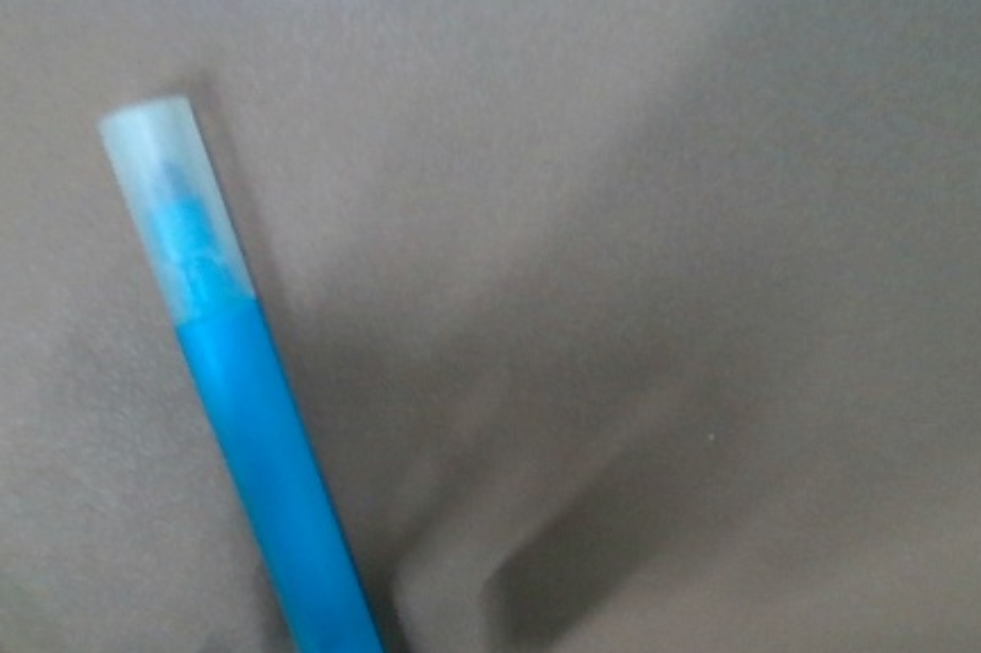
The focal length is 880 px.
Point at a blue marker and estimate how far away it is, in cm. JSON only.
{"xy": [152, 139], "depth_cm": 14.0}
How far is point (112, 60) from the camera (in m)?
0.146
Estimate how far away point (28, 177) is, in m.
0.152
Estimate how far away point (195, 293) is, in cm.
14.4
